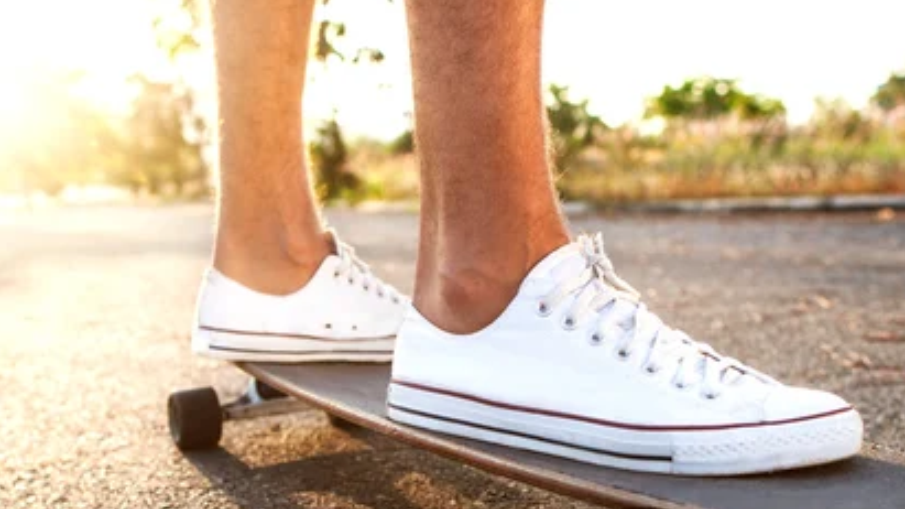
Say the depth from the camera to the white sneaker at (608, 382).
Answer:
76.4cm
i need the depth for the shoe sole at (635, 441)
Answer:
75.0cm
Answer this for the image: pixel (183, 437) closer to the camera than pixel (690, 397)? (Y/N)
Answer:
N
